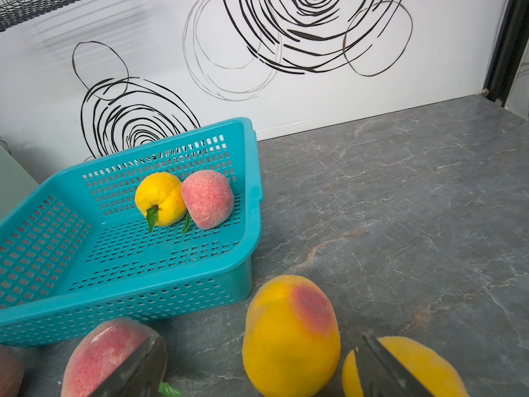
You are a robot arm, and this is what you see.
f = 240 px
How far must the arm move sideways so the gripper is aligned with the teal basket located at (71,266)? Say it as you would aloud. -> Two hundred ninety-three millimetres to the left
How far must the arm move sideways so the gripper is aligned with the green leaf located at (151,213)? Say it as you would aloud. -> One hundred sixty-three millimetres to the left
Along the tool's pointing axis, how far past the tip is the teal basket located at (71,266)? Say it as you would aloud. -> Two hundred seven millimetres
